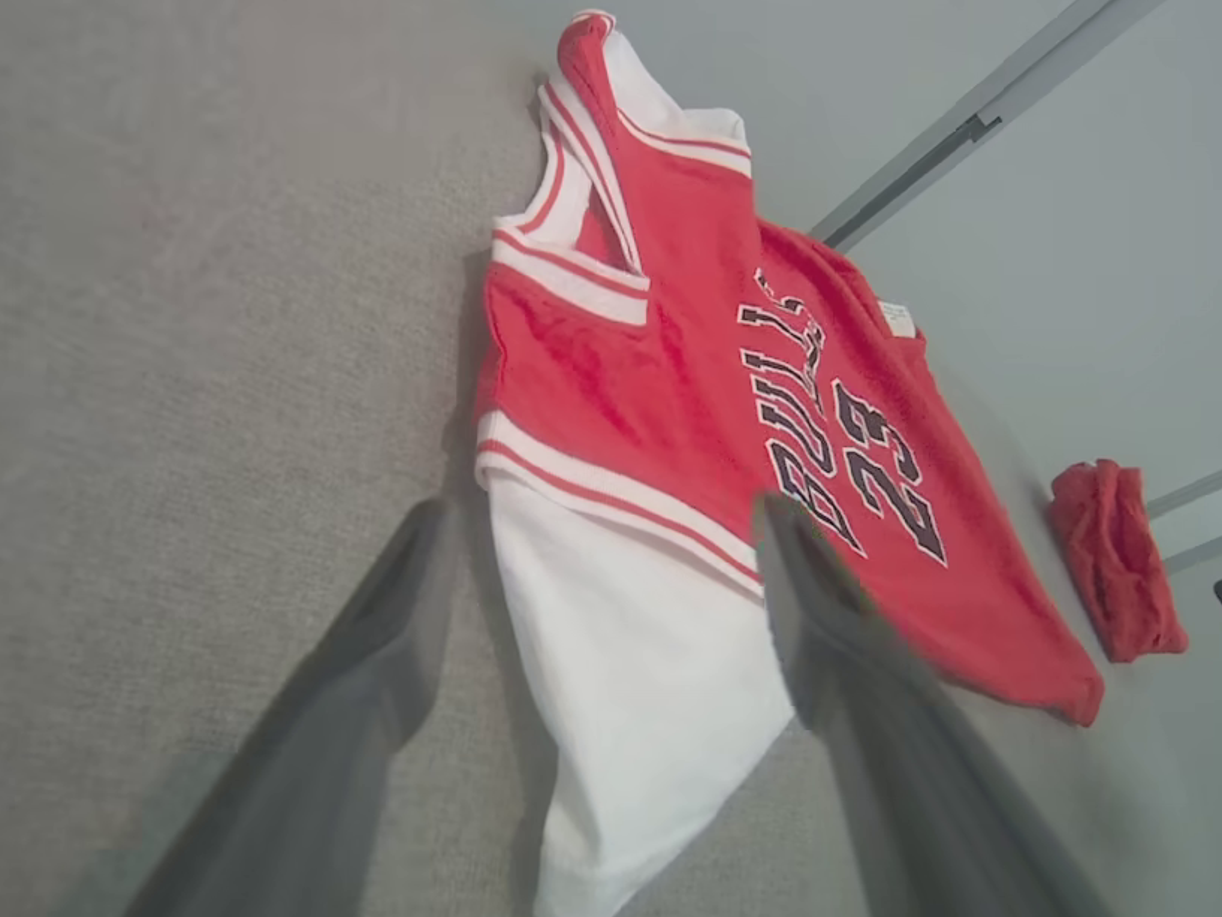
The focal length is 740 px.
> I'd like to know the width of the red cloth seen at [1103, 525]. Answer in centimeters.
5.9 cm
> Compare the depth of the grey fabric seen at [99, 136] and the red garment seen at [703, 376]; which is closer to the camera?
the grey fabric
> What's the physical length of the red cloth seen at [1103, 525], in centimeters?
14.2 cm
> How long would a straight line from the red cloth seen at [1103, 525] to the grey fabric seen at [99, 136] be, in centimeters?
61.4 cm
